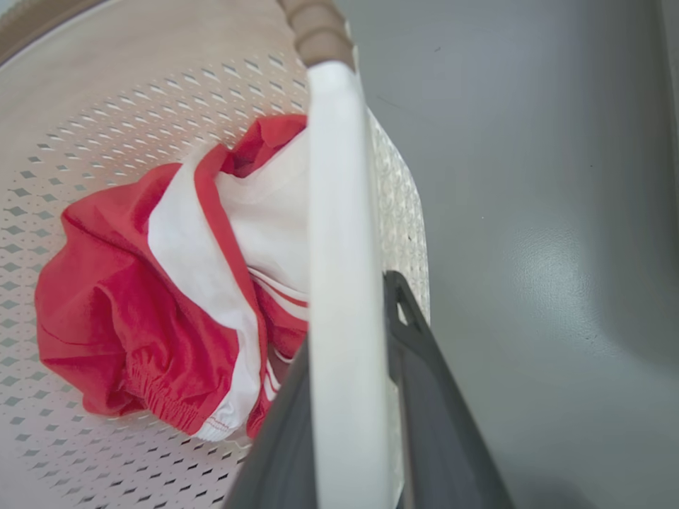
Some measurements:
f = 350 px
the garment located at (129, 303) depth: 175 mm
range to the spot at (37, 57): 128 mm
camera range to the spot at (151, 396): 178 mm
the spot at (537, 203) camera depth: 180 mm
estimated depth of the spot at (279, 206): 152 mm
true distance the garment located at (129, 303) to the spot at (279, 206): 95 mm
